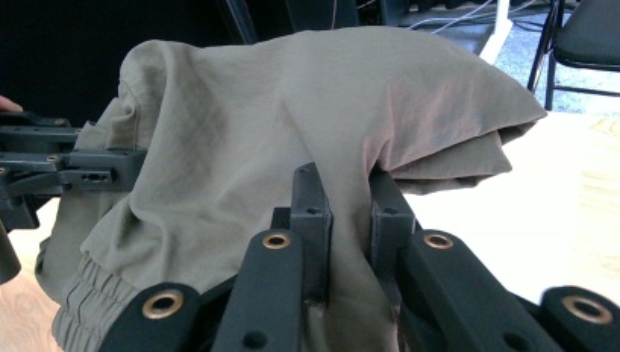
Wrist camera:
- point (x=449, y=210) minus point (x=407, y=158) depth (m): 0.213
- viewer distance to point (x=388, y=90) (m): 0.097
- point (x=529, y=226) range from camera (m): 0.292
- point (x=34, y=313) camera depth (m): 0.379
- estimated depth of point (x=15, y=311) (m): 0.389
